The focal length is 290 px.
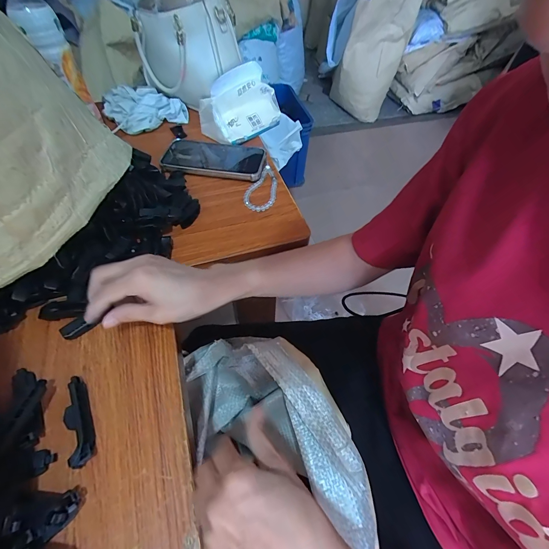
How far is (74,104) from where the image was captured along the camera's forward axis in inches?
13.50

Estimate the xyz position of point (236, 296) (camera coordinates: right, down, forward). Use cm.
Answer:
(-4.1, 2.4, 31.0)

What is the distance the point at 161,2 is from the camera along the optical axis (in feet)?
1.75

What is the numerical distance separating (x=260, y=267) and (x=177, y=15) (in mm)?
450

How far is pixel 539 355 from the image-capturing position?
18.1 centimetres

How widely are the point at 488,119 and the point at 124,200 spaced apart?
392 millimetres

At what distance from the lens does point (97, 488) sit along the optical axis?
238 mm

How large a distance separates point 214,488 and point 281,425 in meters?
0.23

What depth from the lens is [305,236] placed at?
1.337ft

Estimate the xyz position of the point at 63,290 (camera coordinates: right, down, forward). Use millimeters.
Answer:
(-243, 19, 335)

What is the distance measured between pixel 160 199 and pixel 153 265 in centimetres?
17.8

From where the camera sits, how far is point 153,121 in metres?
0.55

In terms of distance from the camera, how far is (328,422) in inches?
12.24

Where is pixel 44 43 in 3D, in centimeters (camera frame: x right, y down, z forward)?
(-34.3, -34.5, 43.4)

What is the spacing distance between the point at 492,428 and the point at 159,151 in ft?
2.20

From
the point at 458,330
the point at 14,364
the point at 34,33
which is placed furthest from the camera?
the point at 34,33

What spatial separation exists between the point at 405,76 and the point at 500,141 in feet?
6.11

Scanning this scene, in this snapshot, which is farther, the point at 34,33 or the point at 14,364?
the point at 34,33

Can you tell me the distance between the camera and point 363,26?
1426 mm

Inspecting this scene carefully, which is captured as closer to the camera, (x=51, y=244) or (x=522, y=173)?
(x=522, y=173)

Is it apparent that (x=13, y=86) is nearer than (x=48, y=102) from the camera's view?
Yes

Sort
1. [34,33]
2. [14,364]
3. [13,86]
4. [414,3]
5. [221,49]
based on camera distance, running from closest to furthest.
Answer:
[13,86]
[14,364]
[34,33]
[221,49]
[414,3]

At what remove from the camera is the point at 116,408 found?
27.4cm
